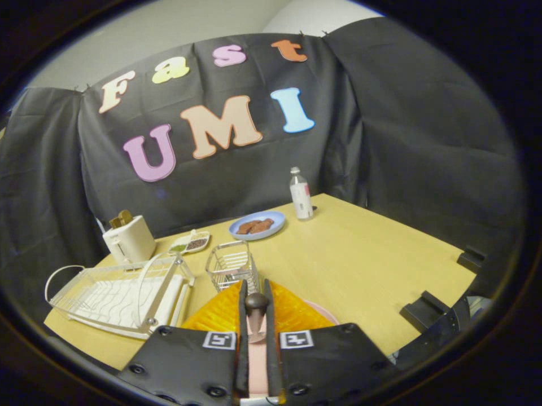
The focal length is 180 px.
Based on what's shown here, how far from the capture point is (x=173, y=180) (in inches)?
33.50

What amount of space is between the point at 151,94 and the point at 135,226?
2.796 ft

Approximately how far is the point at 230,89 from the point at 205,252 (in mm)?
915

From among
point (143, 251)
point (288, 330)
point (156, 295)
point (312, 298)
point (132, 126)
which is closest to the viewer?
point (288, 330)

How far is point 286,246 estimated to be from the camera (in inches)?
19.98

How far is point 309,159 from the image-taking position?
3.019 feet

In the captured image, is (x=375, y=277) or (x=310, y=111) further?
(x=310, y=111)

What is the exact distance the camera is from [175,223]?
904 millimetres

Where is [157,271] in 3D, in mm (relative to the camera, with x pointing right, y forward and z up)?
(-362, 476, -253)

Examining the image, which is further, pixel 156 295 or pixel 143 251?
pixel 143 251

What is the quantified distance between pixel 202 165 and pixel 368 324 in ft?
3.078

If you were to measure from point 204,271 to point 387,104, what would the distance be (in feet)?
3.698

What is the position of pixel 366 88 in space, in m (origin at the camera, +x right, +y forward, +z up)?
(0.551, 0.730, 0.735)

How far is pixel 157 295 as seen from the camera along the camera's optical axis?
235 mm

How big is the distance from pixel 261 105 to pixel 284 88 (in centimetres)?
19.1

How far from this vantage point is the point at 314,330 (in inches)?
2.60

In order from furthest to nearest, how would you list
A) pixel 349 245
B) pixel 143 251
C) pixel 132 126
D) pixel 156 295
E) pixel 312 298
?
pixel 132 126 → pixel 143 251 → pixel 349 245 → pixel 312 298 → pixel 156 295

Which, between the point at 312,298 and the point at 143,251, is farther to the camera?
the point at 143,251

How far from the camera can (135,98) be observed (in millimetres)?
680

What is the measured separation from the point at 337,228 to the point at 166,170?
0.848m

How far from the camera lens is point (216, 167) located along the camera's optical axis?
0.880 meters

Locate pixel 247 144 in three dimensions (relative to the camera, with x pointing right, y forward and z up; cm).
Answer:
(-11.5, 87.8, 33.6)

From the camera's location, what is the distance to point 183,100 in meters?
0.757
